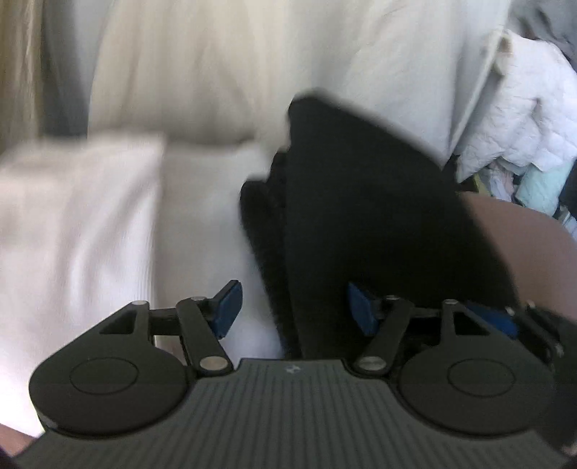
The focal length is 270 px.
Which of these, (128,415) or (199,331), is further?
(199,331)

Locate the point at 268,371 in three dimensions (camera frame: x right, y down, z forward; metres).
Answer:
(-0.006, 0.035, 0.061)

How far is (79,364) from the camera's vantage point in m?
0.05

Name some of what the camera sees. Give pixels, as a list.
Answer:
- large white pillow [201,72]
- black garment [360,216]

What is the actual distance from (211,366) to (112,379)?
0.089 ft

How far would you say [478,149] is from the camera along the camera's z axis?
673mm

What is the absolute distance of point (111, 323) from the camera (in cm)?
7.4

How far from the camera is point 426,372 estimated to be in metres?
0.06

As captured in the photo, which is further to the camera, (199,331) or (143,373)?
(199,331)

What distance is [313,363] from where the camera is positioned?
6.4cm

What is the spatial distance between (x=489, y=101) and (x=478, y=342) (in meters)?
0.84

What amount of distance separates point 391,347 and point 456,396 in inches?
1.01

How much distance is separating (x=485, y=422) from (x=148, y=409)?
7.1 cm

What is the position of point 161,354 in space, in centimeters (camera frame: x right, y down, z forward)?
(-3.6, 3.4, 6.2)

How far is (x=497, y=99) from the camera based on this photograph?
551mm

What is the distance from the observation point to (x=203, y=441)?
0.04m

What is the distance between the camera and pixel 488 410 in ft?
0.12
